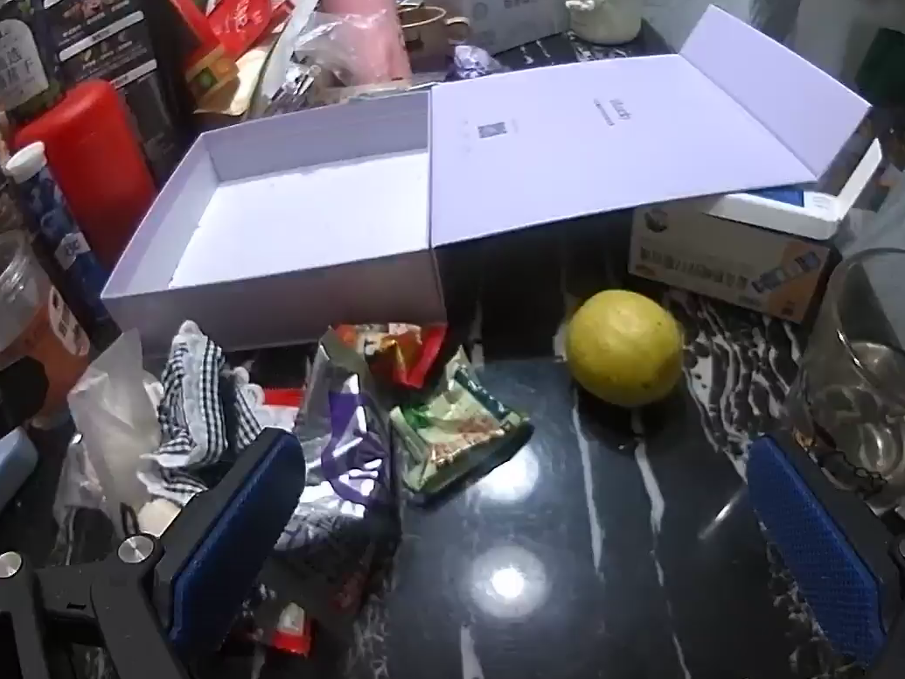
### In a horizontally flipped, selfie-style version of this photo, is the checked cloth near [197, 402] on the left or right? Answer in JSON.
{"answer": "right"}

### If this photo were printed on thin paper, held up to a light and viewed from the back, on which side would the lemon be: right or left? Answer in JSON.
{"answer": "left"}

